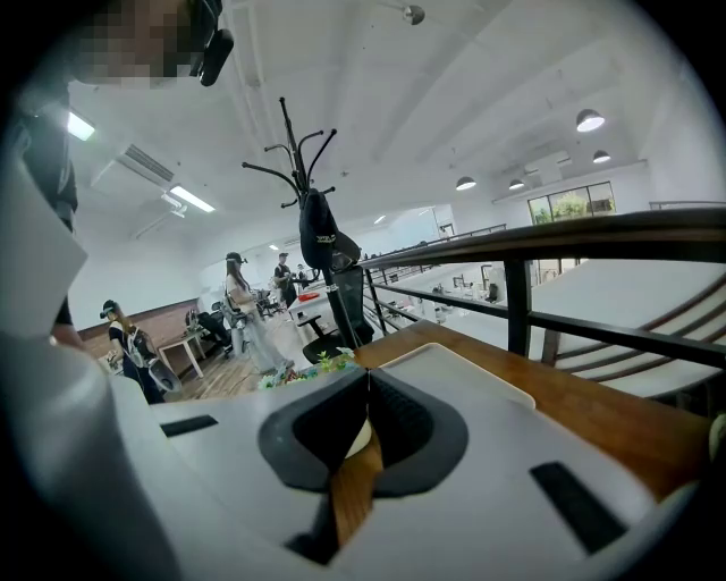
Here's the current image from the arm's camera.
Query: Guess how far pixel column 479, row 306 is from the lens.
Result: 0.521 m
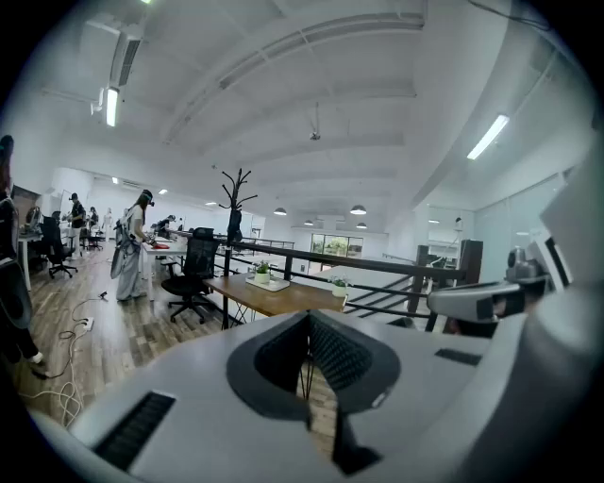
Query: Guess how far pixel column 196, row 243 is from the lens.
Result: 1.735 m
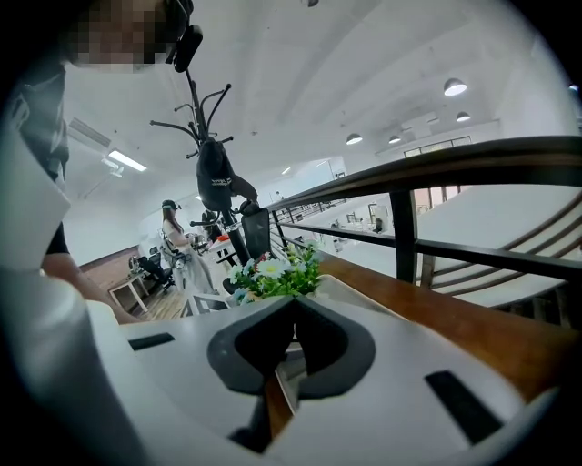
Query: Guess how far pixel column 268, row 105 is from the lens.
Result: 2.672 m
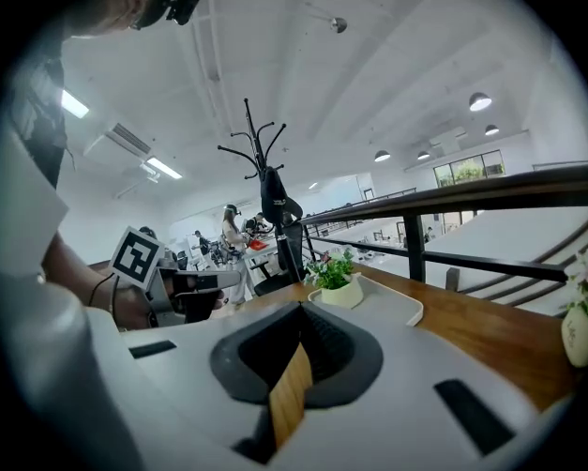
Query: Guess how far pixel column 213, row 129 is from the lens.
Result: 2.408 m
